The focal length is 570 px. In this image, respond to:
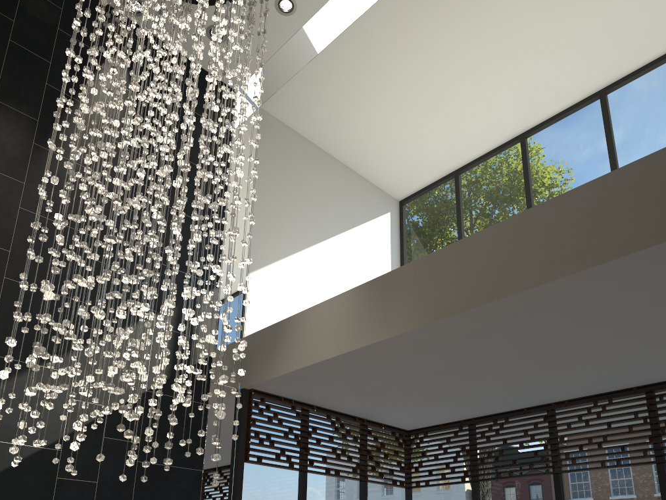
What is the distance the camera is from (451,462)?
5598 millimetres

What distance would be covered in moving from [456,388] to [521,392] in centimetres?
59

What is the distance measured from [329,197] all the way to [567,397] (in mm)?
3433

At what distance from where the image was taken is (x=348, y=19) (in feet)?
18.5

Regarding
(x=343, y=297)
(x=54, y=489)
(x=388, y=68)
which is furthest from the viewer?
(x=388, y=68)

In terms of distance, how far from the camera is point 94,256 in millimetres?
3299

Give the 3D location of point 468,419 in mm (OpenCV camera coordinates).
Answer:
(1414, 1728, 5670)

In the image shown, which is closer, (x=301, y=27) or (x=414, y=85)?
(x=301, y=27)

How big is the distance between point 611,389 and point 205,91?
4.69 meters

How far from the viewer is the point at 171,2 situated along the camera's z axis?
4463mm

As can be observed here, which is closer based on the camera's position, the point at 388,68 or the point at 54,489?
the point at 54,489

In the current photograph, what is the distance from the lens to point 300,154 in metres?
6.75

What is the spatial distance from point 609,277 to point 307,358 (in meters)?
2.24

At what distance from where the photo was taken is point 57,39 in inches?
199

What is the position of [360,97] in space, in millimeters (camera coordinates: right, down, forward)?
(286, -1527, 6400)

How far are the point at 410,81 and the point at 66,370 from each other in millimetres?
4672

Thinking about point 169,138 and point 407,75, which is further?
point 407,75

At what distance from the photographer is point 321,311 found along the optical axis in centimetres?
447

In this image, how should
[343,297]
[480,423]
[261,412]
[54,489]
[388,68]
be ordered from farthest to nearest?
[388,68], [480,423], [261,412], [343,297], [54,489]

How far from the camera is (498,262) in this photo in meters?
3.42

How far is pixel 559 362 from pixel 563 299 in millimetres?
1100

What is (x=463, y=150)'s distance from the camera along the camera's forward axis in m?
7.04

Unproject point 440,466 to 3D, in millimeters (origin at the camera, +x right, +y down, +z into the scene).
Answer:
(1159, 2290, 5759)
